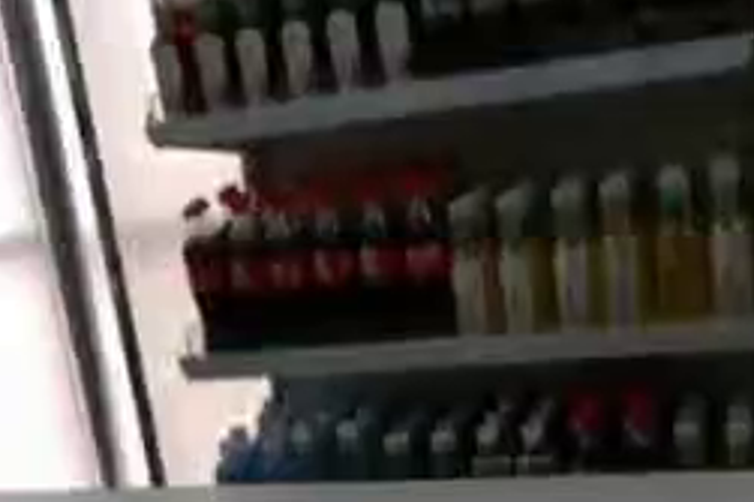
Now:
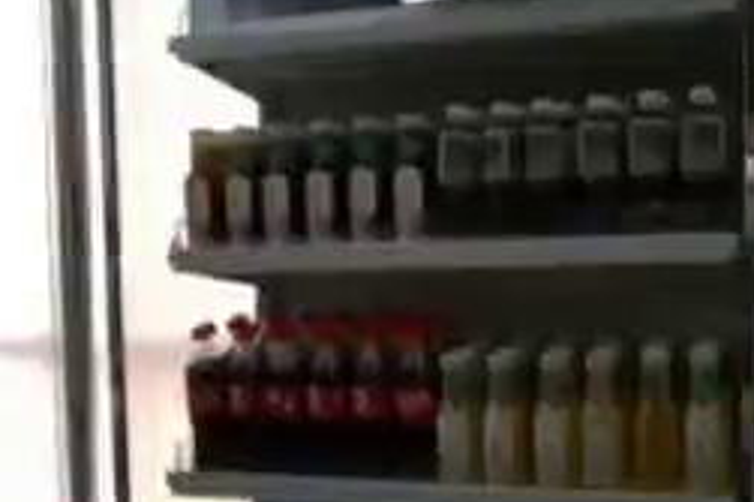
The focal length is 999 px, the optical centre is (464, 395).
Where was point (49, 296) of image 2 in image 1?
[26, 186]
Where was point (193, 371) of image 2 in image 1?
[191, 251]
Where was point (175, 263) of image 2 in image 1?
[154, 138]
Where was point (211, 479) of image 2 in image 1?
[225, 360]
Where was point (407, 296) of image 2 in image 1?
[400, 144]
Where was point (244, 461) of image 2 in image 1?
[256, 339]
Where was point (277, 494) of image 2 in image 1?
[295, 368]
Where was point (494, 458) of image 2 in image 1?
[513, 306]
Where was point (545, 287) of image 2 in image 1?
[545, 117]
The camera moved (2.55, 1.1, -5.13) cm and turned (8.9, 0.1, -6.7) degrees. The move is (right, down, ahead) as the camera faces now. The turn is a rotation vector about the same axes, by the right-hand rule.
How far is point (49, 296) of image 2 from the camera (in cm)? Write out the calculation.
In image 1: (26, 186)
Lens distortion: small
With the camera's turn undone = (26, 186) rotated by (-8.9, -0.1, 6.7) degrees = (52, 295)
Disparity in x = 52 - 49 = 3 px, too small to triangulate
Depth ≈ 246.0 cm
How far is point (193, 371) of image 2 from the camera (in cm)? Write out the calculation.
In image 1: (191, 251)
Lens distortion: small
With the camera's turn undone = (191, 251) rotated by (-8.9, -0.1, 6.7) degrees = (202, 376)
Disparity in x = 202 - 193 = 9 px, too small to triangulate
Depth ≈ 162.4 cm
